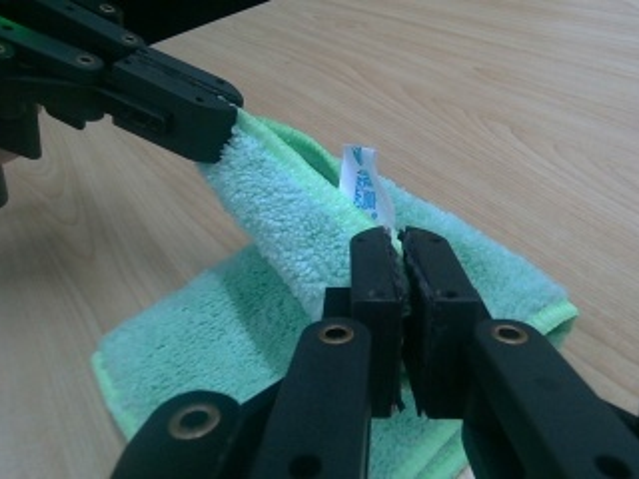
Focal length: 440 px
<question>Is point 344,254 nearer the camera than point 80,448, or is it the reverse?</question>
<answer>point 344,254</answer>
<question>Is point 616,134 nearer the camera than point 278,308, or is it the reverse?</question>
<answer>point 278,308</answer>
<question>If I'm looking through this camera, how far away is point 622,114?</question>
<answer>24.7 cm</answer>
